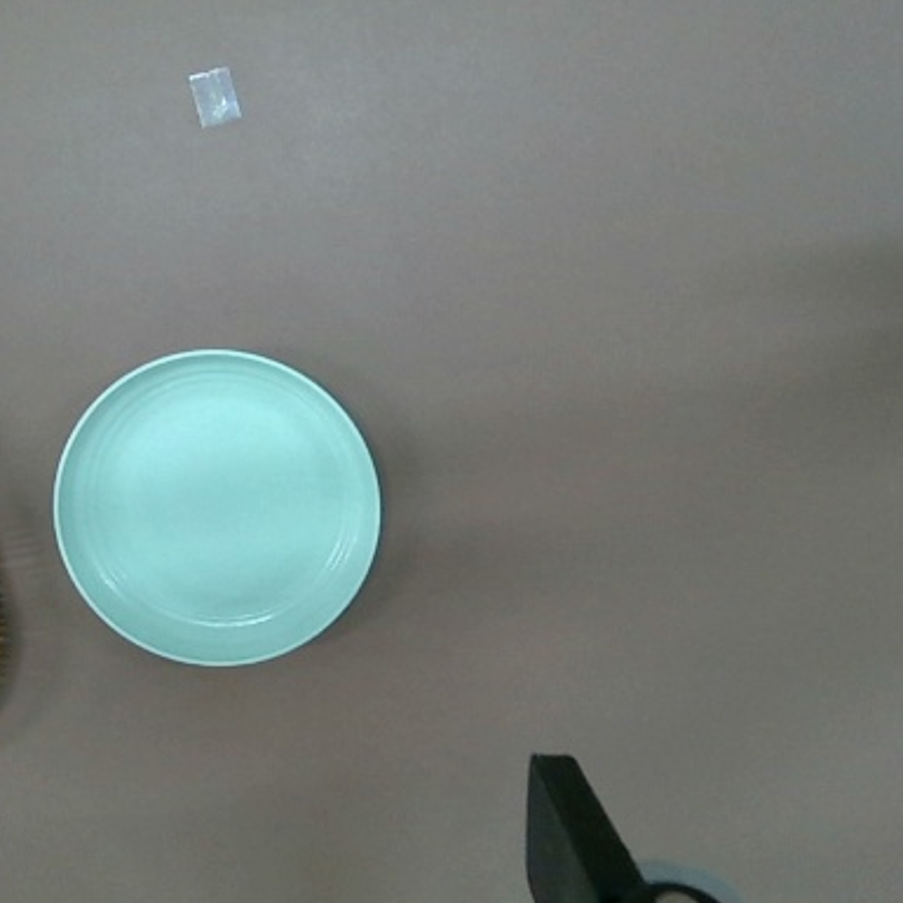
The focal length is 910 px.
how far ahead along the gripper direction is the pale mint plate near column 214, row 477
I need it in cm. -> 40.5
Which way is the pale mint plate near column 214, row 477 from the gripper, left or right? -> left
